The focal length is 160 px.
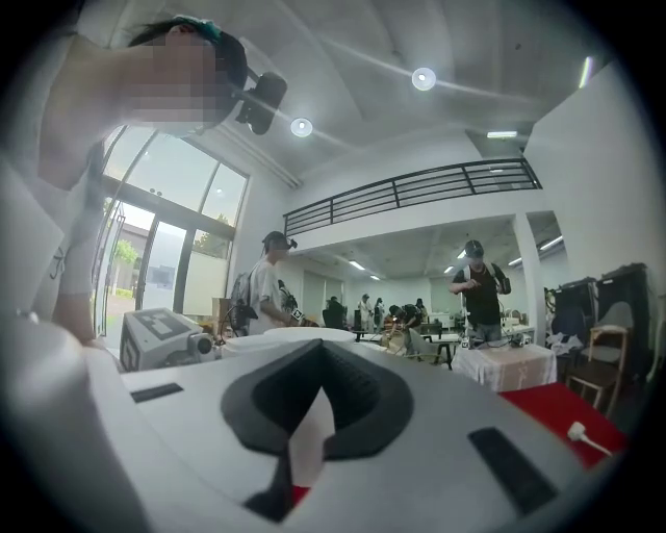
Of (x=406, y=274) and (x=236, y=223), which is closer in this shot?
(x=236, y=223)

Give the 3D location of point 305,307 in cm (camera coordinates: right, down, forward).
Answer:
(-74.0, 127.7, 478.2)

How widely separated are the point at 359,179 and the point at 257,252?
9.823 feet

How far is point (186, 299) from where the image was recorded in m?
2.343

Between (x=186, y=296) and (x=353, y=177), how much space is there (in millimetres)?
4438

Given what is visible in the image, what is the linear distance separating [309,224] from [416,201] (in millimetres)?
2532

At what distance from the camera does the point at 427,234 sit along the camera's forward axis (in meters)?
3.214

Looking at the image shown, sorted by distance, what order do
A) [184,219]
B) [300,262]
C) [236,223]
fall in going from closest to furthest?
[184,219] → [236,223] → [300,262]

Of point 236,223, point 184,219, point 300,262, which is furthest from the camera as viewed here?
point 300,262

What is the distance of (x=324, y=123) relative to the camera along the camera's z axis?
3106 mm

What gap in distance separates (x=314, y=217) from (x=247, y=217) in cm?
165.6

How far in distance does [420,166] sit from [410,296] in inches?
169.22

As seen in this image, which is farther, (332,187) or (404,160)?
(332,187)

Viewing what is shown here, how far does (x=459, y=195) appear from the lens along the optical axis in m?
2.299

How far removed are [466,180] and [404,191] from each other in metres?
1.268

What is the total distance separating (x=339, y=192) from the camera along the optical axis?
3.650m

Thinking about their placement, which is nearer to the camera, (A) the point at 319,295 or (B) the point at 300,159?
(B) the point at 300,159

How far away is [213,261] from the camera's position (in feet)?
9.513

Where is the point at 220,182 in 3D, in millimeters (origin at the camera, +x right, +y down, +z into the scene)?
(-2610, -2010, 3070)

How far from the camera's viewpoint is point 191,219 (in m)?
2.496

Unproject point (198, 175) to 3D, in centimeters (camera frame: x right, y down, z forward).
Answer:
(-289.9, -202.2, 259.8)

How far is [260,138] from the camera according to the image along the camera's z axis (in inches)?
127.76

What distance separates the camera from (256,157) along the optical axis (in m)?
3.423
